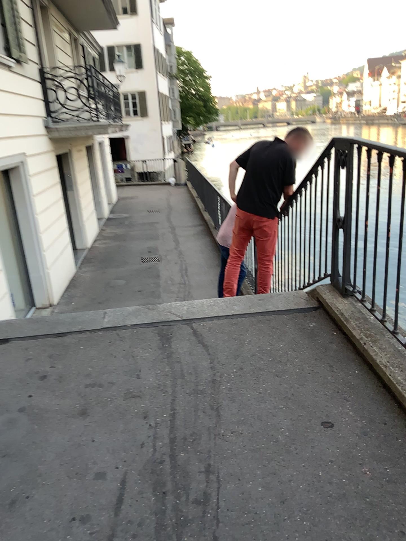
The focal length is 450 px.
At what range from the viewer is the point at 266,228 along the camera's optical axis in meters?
4.05

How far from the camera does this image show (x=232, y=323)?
118 inches

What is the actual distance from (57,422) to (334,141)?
220cm

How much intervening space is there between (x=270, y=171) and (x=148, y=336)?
6.04 ft

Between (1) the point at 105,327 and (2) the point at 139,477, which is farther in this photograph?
(1) the point at 105,327

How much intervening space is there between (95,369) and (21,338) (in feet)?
2.48

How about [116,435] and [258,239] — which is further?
[258,239]

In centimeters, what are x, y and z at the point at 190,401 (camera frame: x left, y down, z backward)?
(7, 67, -225)

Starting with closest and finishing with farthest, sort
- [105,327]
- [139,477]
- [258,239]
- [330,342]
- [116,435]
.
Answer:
1. [139,477]
2. [116,435]
3. [330,342]
4. [105,327]
5. [258,239]

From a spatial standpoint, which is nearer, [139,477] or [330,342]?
[139,477]

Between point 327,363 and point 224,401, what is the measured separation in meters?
0.66

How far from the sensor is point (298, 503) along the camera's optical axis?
5.48 feet

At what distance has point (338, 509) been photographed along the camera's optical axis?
1.64 metres

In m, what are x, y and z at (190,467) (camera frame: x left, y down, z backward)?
(0.06, 0.82, -1.85)

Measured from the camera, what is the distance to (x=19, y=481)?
1836mm

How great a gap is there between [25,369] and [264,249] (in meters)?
2.33

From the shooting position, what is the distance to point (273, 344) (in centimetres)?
271

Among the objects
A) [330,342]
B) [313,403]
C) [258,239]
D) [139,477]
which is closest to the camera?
[139,477]

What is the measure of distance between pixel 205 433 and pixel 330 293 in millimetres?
1431

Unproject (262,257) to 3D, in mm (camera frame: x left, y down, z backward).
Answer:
(-541, -103, -4152)

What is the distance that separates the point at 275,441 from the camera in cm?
196

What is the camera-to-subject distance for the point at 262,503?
5.51 feet

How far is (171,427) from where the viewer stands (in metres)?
2.09
